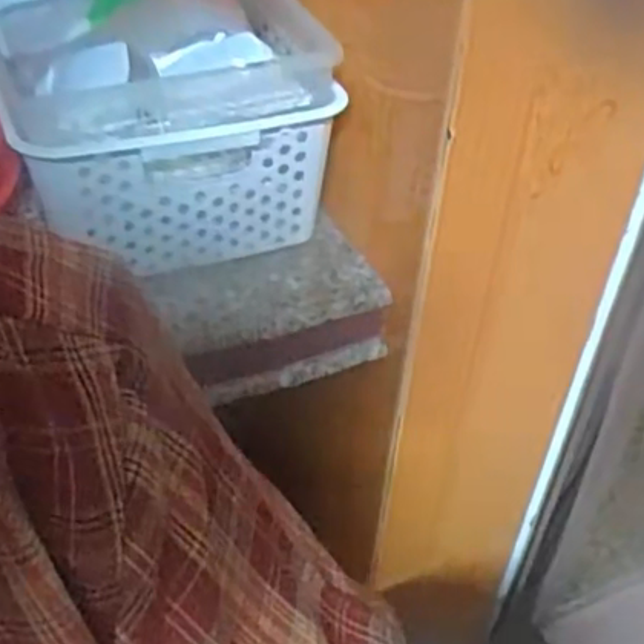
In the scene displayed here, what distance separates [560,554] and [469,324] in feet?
1.879

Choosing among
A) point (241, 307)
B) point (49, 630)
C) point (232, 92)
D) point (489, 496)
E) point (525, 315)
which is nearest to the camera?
point (49, 630)

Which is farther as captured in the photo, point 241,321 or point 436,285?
point 436,285

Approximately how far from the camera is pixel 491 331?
65.1cm

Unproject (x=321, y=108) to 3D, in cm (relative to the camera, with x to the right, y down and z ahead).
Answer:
(0.0, -13.3, 53.8)

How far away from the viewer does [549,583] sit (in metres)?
1.065

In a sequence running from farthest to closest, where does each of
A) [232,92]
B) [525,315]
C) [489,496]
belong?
[489,496] > [525,315] > [232,92]

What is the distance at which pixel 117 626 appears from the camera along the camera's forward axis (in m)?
0.183

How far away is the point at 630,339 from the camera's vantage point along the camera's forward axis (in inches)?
27.20

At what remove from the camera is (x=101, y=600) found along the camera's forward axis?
18.0 centimetres

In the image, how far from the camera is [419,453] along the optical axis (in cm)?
74.7

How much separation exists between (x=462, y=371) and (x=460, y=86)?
271 millimetres

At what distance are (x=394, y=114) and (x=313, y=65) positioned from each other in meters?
0.081

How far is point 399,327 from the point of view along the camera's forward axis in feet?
2.048

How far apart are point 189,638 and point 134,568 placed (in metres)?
0.032

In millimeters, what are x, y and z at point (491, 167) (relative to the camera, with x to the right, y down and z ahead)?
(105, -96, 531)

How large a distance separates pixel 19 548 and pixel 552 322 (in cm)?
52.7

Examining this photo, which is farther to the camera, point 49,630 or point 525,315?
point 525,315

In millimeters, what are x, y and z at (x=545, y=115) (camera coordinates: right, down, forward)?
(133, -123, 507)

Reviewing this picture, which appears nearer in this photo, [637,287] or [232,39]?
[232,39]

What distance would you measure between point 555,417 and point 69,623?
0.574 metres

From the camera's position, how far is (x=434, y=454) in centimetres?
74.4

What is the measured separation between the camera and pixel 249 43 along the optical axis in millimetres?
524
